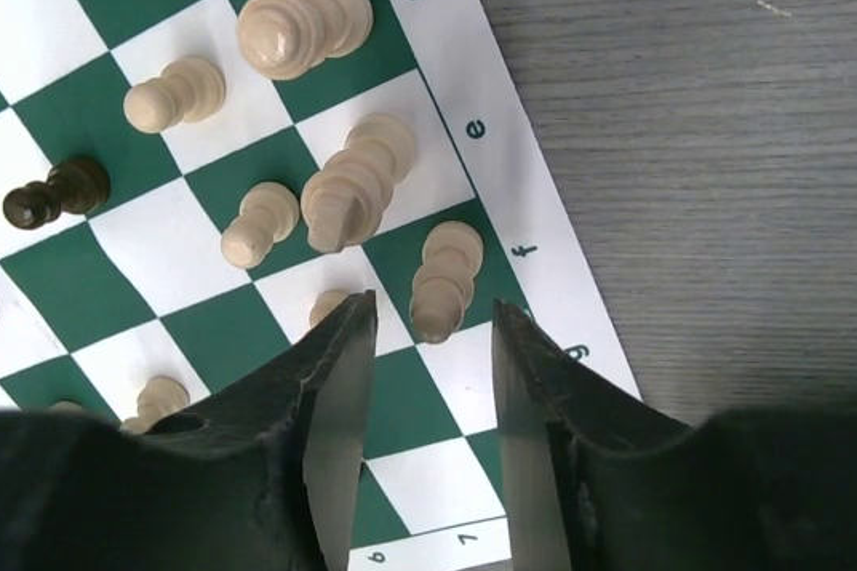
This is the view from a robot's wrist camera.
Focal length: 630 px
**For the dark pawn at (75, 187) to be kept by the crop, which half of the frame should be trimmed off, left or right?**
Right.

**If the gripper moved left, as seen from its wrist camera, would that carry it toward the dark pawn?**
Yes.

